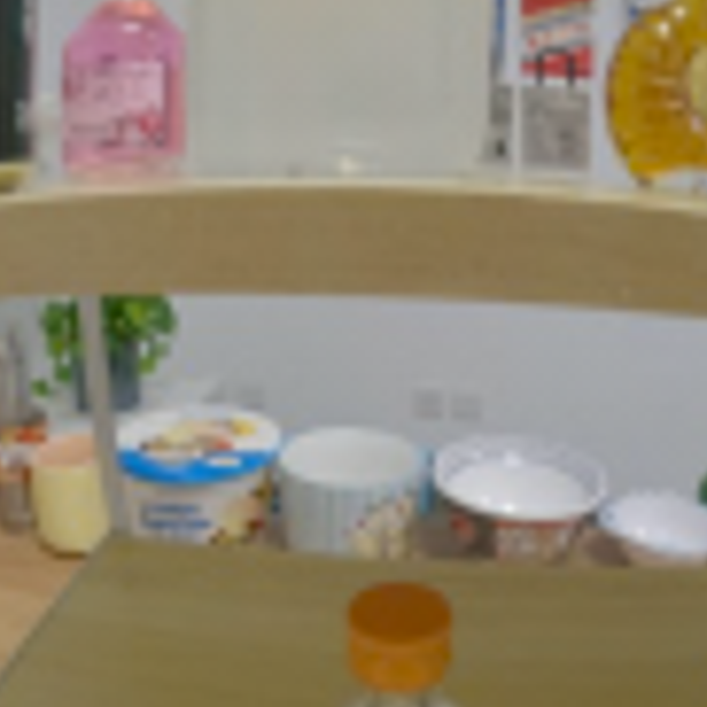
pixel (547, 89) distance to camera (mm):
1722
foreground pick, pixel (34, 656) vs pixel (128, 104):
pixel (128, 104)
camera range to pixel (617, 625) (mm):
245
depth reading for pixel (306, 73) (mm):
83
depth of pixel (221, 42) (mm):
84
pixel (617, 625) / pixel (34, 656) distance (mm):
232
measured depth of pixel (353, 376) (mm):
1990
